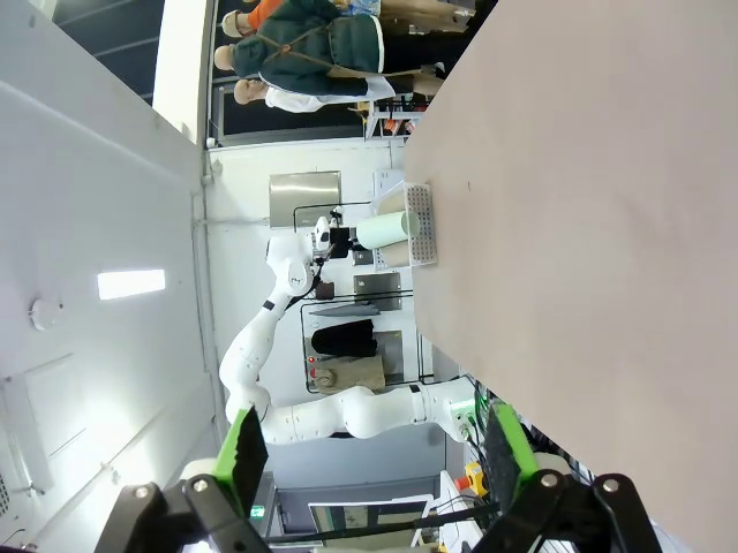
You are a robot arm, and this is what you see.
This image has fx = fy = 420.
the surface at (72, 315) depth value: 1.87 metres.
depth offset the surface at (164, 333) relative to the surface at (285, 15): 1.31 metres.
the basket at (424, 219) z-depth: 1.01 metres.
farther from viewpoint the surface at (145, 180) vs the surface at (328, 520): The surface at (145, 180).
estimated depth of the surface at (415, 136): 1.08 metres.
the surface at (331, 325) observed depth: 4.30 metres.
